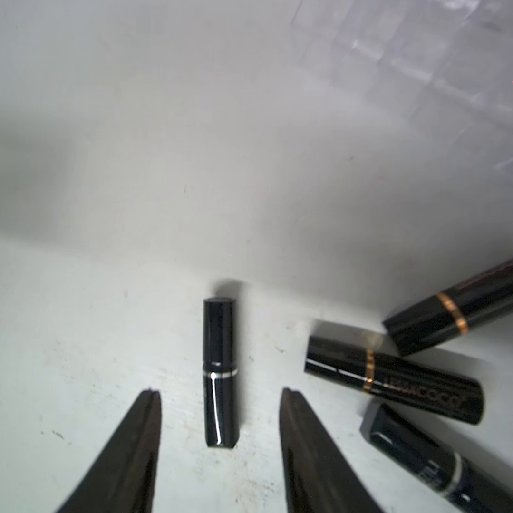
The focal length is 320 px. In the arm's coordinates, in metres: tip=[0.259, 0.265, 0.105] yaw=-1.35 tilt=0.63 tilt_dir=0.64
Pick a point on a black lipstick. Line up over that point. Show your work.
Black lipstick: at (219, 369)
Going straight down, the gripper lands at: (265, 335)
Gap right in the image ≈ -0.023 m
Gap up in the image ≈ -0.015 m
Image right, in the arm's axes = (cos(yaw), sin(yaw)) = (cos(-1.35), sin(-1.35)) = (0.219, -0.976)
Image up, in the arm's axes = (-sin(yaw), cos(yaw)) = (0.976, 0.219)
Move = gap right * image right + gap up * image up = -0.023 * (0.219, -0.976) + (-0.015) * (0.976, 0.219) = (-0.020, 0.019) m
New position = tip + move = (0.259, 0.265) + (-0.020, 0.019) = (0.239, 0.284) m
Distance to move = sqrt((-0.020)^2 + 0.019^2) = 0.028 m
Lined up already (within 0.02 m)? 0.028 >= 0.02, so no
